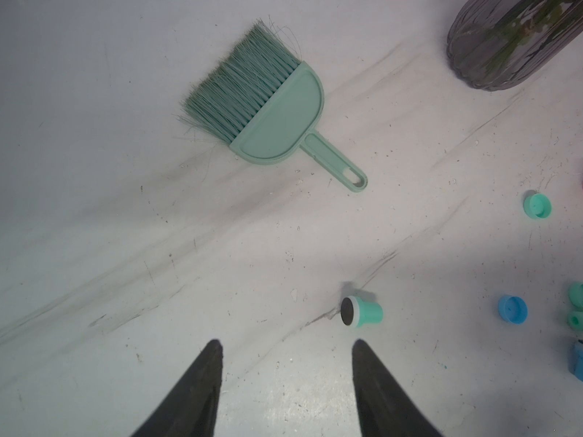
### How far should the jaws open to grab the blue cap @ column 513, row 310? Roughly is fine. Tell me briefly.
roughly 3 cm

